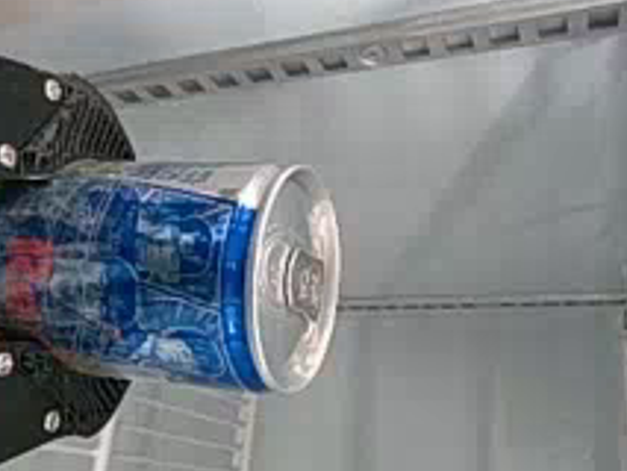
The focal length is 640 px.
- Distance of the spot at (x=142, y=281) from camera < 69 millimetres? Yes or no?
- No
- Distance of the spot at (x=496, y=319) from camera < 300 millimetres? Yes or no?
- No
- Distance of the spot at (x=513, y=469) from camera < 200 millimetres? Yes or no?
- No
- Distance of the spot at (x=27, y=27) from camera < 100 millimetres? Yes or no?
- No
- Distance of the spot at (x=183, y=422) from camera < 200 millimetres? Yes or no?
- No
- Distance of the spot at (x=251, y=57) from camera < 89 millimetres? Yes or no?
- No
